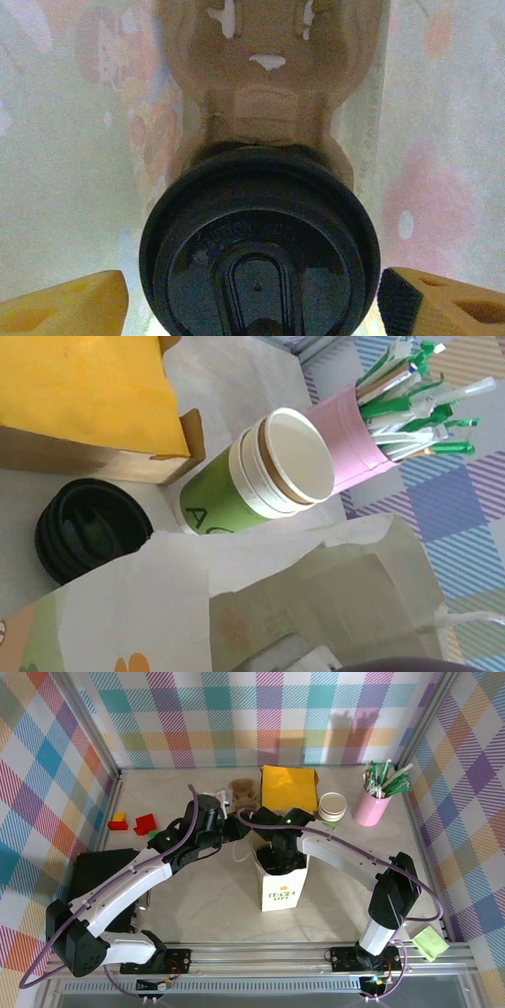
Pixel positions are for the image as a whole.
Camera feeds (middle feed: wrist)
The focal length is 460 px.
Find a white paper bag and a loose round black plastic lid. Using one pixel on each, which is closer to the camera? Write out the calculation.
White paper bag: at (124, 631), depth ≈ 12.9 cm
Loose round black plastic lid: at (91, 528), depth ≈ 36.6 cm
Depths: 12.9 < 36.6
Closer: white paper bag
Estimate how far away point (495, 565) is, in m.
0.616
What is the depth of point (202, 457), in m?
0.436
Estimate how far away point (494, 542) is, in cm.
61.7
